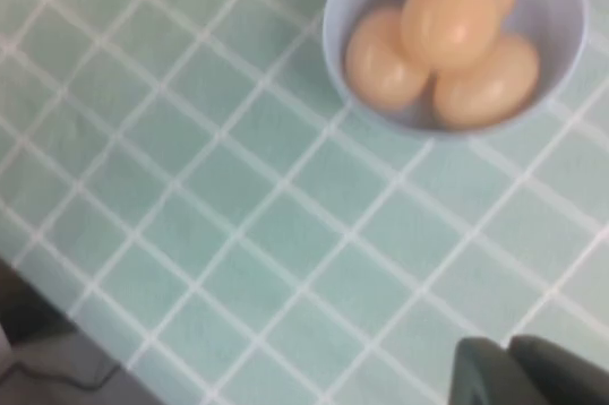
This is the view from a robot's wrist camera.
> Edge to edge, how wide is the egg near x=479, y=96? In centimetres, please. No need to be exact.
3 centimeters.
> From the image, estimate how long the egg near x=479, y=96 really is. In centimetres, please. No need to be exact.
5 centimeters.
